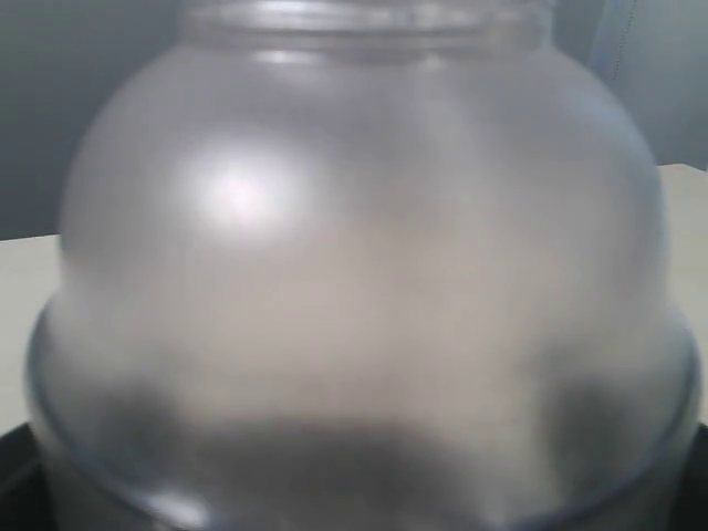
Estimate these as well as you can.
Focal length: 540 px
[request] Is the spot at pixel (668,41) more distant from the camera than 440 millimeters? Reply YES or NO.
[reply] YES
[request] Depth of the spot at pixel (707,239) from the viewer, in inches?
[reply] 21.4 inches
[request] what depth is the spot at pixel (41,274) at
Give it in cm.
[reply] 39.7 centimeters
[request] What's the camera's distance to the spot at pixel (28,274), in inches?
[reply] 15.6 inches
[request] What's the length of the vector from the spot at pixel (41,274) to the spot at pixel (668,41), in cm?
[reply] 101.4 centimeters
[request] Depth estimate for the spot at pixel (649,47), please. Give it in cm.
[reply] 94.9 centimeters
